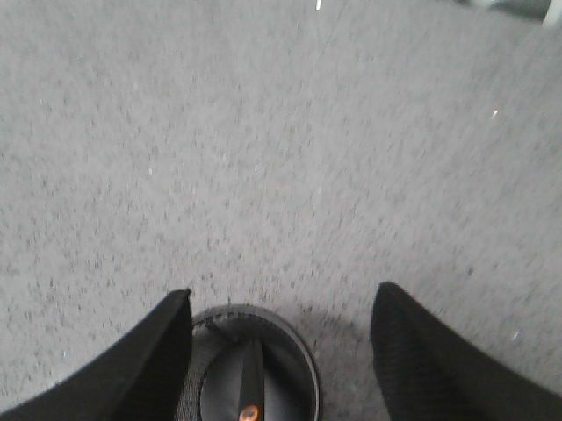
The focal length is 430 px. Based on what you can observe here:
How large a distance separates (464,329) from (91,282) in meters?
0.278

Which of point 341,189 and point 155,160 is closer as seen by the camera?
point 341,189

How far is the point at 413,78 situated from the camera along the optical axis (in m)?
0.398

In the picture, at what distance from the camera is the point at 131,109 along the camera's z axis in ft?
1.331

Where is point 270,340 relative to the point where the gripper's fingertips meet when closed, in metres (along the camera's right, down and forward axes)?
(-0.008, 0.045, 0.120)

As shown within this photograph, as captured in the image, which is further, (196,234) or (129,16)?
(129,16)

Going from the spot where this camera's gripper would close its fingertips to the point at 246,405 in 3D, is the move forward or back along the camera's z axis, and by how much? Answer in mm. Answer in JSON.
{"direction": "forward", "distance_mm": 82}

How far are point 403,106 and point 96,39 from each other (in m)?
0.317

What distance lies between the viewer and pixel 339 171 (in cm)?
36.3

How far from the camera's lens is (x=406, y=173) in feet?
1.174

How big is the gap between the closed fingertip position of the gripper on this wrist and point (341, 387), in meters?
0.203

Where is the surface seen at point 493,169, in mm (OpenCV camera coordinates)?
(171, -26, 353)

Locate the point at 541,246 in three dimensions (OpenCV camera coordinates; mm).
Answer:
(192, 33, 324)

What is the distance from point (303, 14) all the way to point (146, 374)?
0.427 meters

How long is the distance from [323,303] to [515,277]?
14.0cm

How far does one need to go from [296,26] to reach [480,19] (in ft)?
0.586

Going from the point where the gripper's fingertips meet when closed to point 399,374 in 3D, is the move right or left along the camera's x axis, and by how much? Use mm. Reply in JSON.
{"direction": "right", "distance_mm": 25}

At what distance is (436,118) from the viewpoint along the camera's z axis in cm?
37.8

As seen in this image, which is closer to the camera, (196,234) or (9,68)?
(196,234)

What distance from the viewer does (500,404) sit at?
6.2 cm

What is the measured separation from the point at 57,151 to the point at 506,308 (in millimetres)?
390

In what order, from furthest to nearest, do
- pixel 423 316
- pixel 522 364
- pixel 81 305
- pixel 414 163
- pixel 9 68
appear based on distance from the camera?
pixel 9 68 → pixel 414 163 → pixel 81 305 → pixel 522 364 → pixel 423 316

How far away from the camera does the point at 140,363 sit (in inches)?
3.06

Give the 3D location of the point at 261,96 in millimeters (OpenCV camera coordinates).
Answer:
(-22, -97, 401)

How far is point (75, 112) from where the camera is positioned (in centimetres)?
40.8

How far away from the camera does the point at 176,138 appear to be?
1.273ft

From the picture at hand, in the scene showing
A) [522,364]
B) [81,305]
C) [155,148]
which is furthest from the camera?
[155,148]
